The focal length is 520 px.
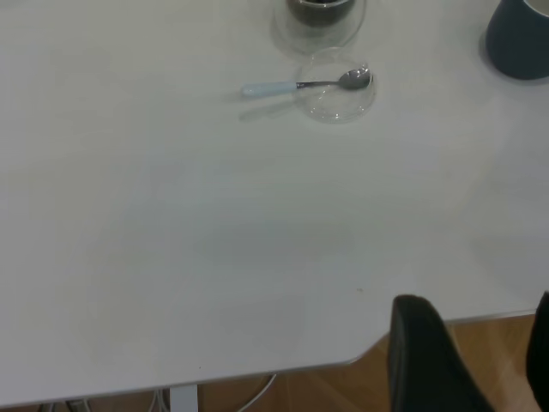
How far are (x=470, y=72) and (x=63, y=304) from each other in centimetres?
48.3

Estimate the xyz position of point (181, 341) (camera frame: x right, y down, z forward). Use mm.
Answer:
(-89, 116, 472)

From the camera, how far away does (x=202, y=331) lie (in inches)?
18.72

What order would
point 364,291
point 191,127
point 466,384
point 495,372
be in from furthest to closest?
1. point 495,372
2. point 191,127
3. point 364,291
4. point 466,384

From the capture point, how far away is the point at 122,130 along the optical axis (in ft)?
1.84

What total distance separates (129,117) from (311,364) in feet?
1.05

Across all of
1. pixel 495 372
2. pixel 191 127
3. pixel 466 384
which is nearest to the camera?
pixel 466 384

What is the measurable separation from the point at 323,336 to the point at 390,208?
144 mm

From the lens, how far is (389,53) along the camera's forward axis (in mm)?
597

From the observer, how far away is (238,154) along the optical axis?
1.798 feet

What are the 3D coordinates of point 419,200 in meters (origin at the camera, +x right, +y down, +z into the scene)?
(0.138, -0.012, 0.524)

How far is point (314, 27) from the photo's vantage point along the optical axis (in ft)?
1.85

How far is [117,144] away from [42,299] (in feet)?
0.57

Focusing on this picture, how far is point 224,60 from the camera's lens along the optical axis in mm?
597

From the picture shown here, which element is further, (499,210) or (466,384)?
(499,210)

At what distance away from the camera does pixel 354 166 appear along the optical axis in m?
0.54

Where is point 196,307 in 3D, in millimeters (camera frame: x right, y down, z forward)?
(-78, 88, 484)

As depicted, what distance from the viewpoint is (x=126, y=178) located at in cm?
53.8

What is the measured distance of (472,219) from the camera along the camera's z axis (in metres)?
0.52

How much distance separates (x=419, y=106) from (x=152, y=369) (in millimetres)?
377

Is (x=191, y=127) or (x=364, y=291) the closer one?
(x=364, y=291)

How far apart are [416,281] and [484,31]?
0.31 m

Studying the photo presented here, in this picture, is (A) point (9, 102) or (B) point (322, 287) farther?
(A) point (9, 102)
